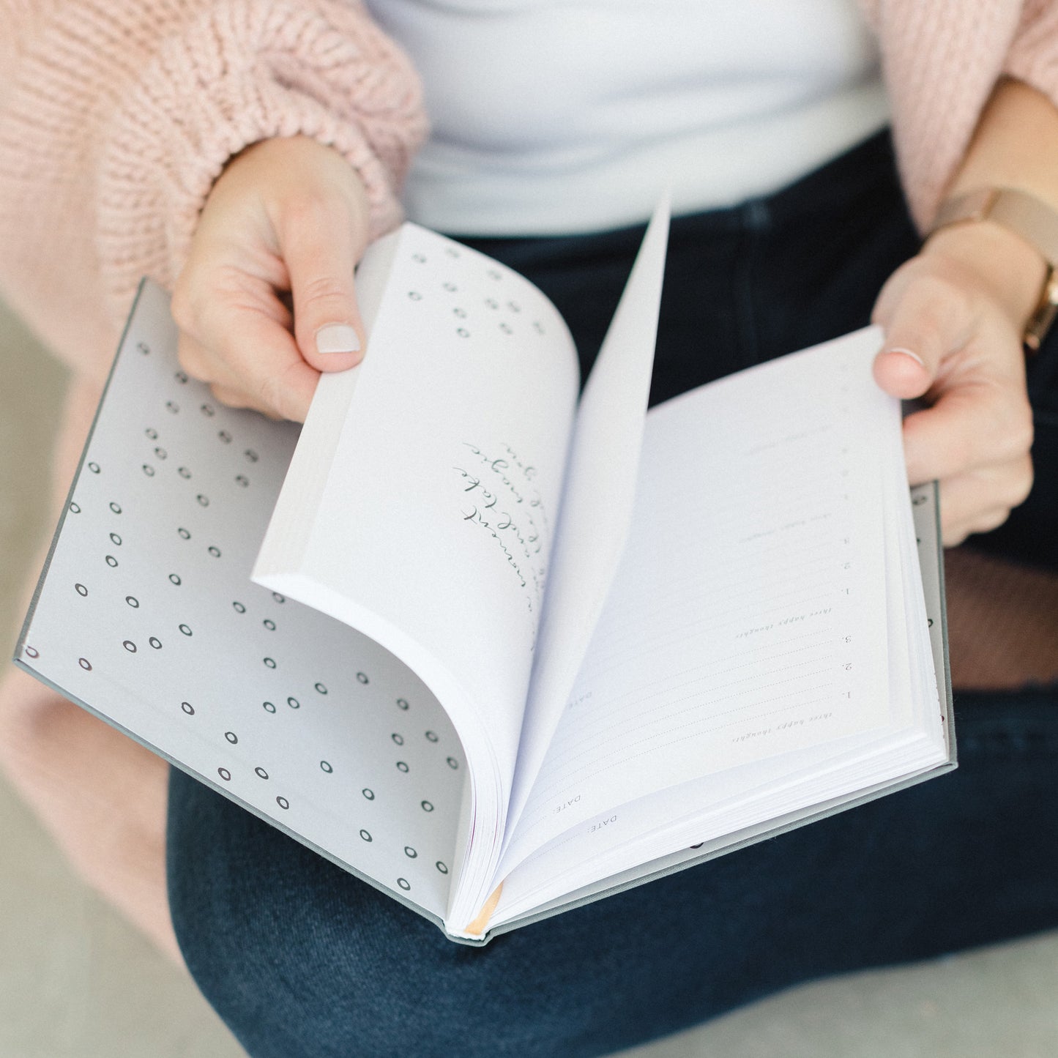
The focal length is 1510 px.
i wonder if the open journal is wider than 100 mm
Yes.
Give the true size of the printed lined page at (734, 592) along its longest axis. A rough figure will do.
200 mm.
Distance of the open journal from the lens? A rough figure will do.
428 mm.
Estimate how far from the lens the printed lined page at (734, 592) is. A rough figure will do.
462 mm.
